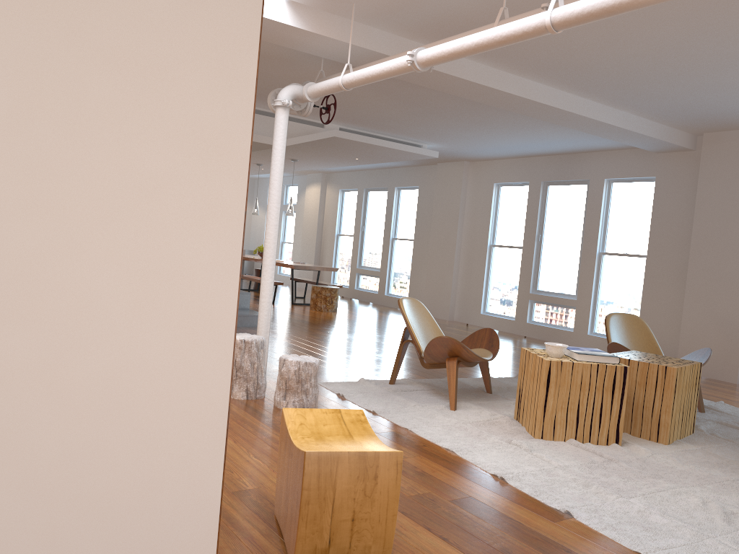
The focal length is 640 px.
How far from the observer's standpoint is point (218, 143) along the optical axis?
53.0 inches

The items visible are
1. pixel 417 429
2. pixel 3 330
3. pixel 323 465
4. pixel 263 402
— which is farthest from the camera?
pixel 263 402

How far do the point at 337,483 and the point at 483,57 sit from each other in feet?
14.0

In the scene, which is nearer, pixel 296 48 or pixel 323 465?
pixel 323 465

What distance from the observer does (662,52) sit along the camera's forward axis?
4.86 metres

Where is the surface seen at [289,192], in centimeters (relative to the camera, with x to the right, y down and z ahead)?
(-203, -216, 1631)

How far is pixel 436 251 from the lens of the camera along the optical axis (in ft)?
36.8

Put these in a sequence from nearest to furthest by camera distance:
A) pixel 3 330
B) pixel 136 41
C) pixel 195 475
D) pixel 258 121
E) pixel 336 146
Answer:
1. pixel 3 330
2. pixel 136 41
3. pixel 195 475
4. pixel 258 121
5. pixel 336 146

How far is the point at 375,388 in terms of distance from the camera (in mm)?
5057

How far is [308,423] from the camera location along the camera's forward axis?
2.53 m

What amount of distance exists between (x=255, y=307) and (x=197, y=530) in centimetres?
883

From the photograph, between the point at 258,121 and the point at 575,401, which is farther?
the point at 258,121

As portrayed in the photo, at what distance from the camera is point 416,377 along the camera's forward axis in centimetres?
570

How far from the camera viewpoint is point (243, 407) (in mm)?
4180

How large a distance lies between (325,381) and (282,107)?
7.13 ft

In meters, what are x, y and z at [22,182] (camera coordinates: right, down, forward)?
(-0.62, -0.17, 1.15)

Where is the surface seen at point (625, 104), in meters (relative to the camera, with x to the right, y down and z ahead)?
(2.60, -1.75, 6.50)

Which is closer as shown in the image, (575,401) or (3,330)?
(3,330)

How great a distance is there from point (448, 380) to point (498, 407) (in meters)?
0.49

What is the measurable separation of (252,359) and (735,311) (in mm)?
5518

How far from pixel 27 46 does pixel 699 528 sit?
10.1 ft

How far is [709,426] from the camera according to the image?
15.8ft

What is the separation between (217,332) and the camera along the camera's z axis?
138 centimetres
